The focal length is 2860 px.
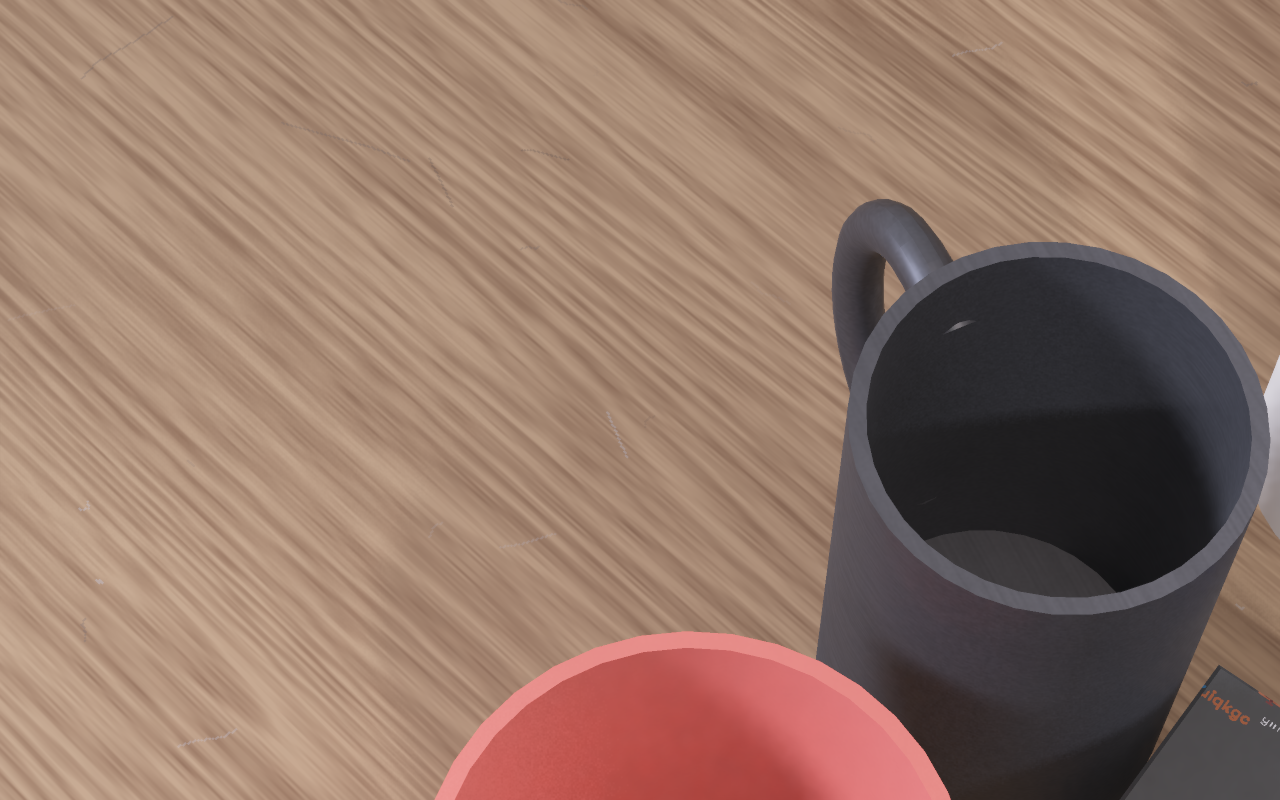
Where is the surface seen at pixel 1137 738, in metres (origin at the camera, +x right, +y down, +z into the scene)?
(0.091, 0.062, 0.521)

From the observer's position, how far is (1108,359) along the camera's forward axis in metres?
0.51

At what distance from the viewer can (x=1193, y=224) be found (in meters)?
0.62

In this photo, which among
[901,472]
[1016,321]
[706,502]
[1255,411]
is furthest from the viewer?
[706,502]

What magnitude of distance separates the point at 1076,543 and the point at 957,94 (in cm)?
11.6

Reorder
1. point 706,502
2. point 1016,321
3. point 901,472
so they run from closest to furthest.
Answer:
point 1016,321, point 901,472, point 706,502

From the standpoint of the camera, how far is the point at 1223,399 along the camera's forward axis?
0.48 m

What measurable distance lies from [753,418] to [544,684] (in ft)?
0.43

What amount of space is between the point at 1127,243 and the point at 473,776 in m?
0.22

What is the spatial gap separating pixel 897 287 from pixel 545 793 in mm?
162

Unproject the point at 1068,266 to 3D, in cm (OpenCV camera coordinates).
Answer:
(7.3, -2.3, 48.6)

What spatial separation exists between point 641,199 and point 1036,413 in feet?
0.41

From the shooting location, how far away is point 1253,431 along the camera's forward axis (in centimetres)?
46.8

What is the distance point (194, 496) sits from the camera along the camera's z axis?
23.12 inches

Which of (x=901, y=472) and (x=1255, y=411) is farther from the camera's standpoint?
(x=901, y=472)

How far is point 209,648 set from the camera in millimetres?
571

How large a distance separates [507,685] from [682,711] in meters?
0.08

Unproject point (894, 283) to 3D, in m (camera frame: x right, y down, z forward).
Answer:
(0.054, -0.025, 0.610)

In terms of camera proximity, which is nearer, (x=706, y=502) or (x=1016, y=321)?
(x=1016, y=321)

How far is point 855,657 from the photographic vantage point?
514 millimetres

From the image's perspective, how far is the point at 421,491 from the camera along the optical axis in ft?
1.93

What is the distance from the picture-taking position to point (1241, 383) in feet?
1.55
